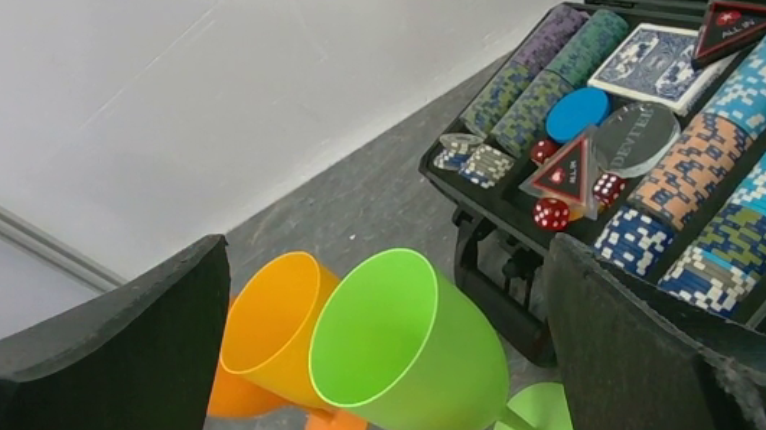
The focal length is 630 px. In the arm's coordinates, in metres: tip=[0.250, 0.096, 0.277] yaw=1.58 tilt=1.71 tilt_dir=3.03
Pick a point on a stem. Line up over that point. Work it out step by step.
Stem: pixel (515, 426)
Where the gripper would land: below the image
Error right in the image ≈ -0.098 m
Error up in the image ≈ 0.082 m
Image right, in the arm's axes = (cos(yaw), sin(yaw)) = (cos(1.58), sin(1.58)) = (-0.009, 1.000)
Image up, in the arm's axes = (-sin(yaw), cos(yaw)) = (-1.000, -0.009)
Move = error right * image right + error up * image up = -0.098 * (-0.009, 1.000) + 0.082 * (-1.000, -0.009) = (-0.081, -0.099) m
Goal = tip + move = (0.250, 0.096) + (-0.081, -0.099) = (0.169, -0.003) m
Length of the move = sqrt((-0.081)^2 + (-0.099)^2) = 0.128 m
Lined up already (within 0.02 m)? 0.128 >= 0.02, so no
